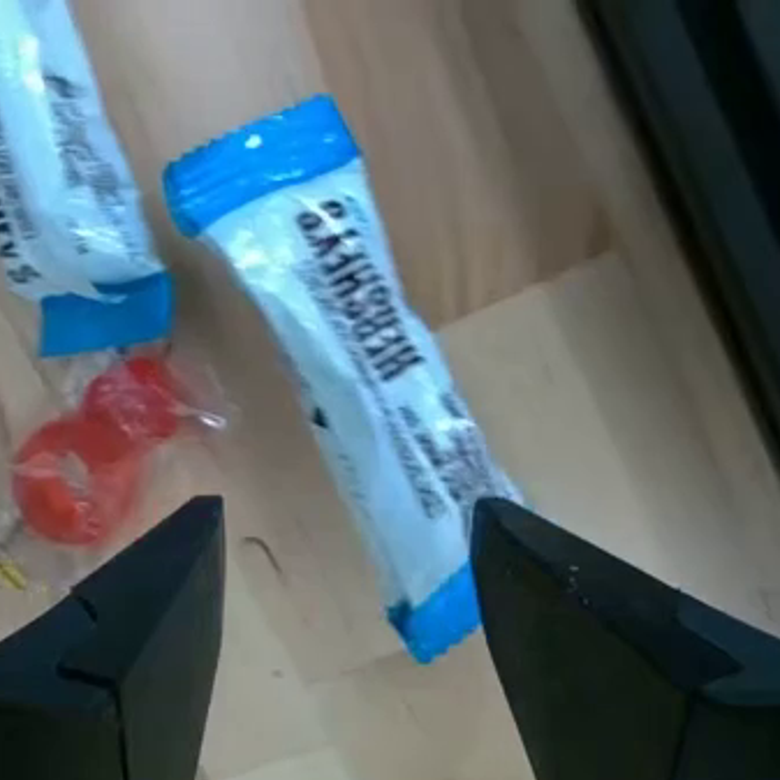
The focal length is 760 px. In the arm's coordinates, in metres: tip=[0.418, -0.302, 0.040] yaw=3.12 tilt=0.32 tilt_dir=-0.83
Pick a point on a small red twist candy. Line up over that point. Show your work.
Small red twist candy: at (82, 473)
Spot straight below the gripper: (383, 511)
Gap right in the image: about -0.061 m
Gap up in the image: about 0.001 m
Image right, in the arm's axes = (cos(yaw), sin(yaw)) = (cos(3.12), sin(3.12)) = (-1.000, 0.022)
Image up, in the arm's axes = (-sin(yaw), cos(yaw)) = (-0.022, -1.000)
Move = gap right * image right + gap up * image up = -0.061 * (-1.000, 0.022) + 0.001 * (-0.022, -1.000) = (0.061, -0.002) m
New position = tip + move = (0.418, -0.302) + (0.061, -0.002) = (0.479, -0.304) m
Length of the move = sqrt(0.061^2 + (-0.002)^2) = 0.061 m
Lined up already (within 0.02 m)? 0.061 >= 0.02, so no
